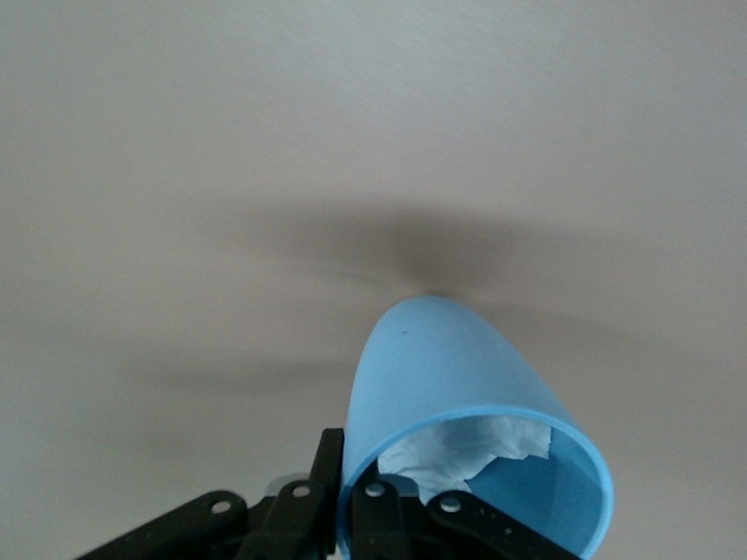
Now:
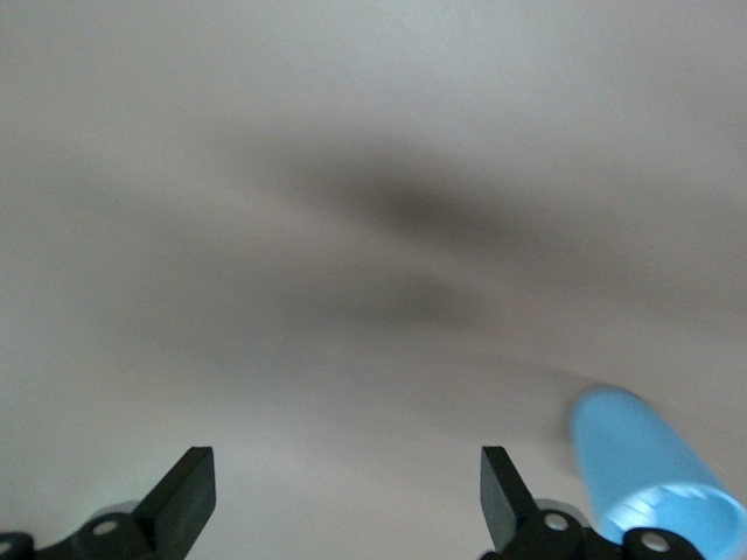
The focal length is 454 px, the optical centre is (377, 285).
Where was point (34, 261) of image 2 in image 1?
[10, 286]
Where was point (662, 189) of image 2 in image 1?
out of view
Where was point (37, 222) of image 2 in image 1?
[6, 230]
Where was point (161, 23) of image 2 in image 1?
out of view
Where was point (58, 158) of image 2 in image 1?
[19, 133]
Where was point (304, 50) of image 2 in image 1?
out of view
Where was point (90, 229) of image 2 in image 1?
[74, 226]
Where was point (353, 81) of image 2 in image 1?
out of view
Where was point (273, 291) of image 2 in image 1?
[324, 268]
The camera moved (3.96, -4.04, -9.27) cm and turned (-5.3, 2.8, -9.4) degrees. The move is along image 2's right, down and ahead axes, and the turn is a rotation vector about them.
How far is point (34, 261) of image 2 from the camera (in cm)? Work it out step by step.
In image 1: (10, 286)
Lens distortion: small
With the camera's turn undone = (10, 286) rotated by (5.3, -2.8, 9.4) degrees = (-24, 178)
Shift in y = 178 - 261 = -83 px
Pixels from centre = 178 - 285 = -107 px
Depth = (focal length × move down - pixels from centre × move ahead) / shift = (454 × (-4.04) - (-107) × (-9.27)) / (-83) = (-1834.16 - 991.89) / (-83) = -2826.05 / (-83) = 34.0 cm
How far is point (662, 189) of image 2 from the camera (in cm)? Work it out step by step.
In image 1: out of view, so can't triangulate
Depth by eye ≈ 27.8 cm
